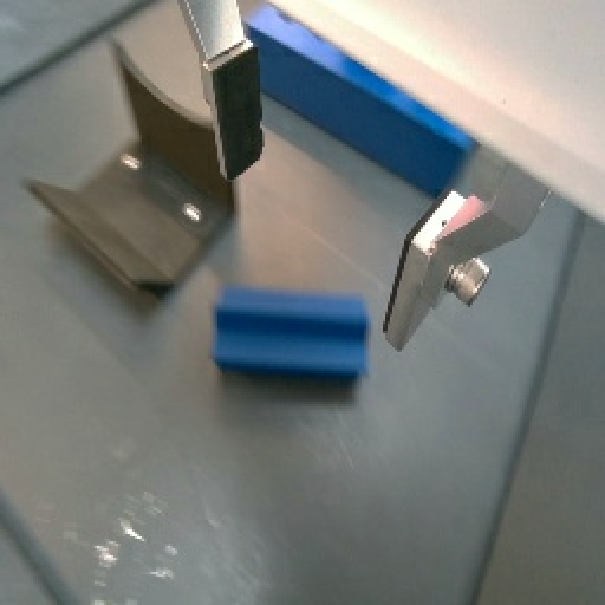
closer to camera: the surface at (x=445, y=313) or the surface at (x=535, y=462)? surface at (x=535, y=462)
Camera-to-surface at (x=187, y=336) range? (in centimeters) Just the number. 26.9
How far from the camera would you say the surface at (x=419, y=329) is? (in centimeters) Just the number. 28.0
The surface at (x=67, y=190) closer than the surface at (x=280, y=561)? No.
